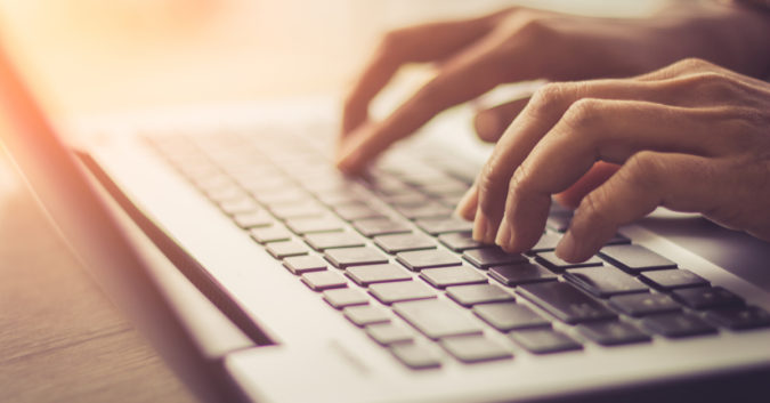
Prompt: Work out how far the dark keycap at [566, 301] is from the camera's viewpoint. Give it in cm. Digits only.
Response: 32.2

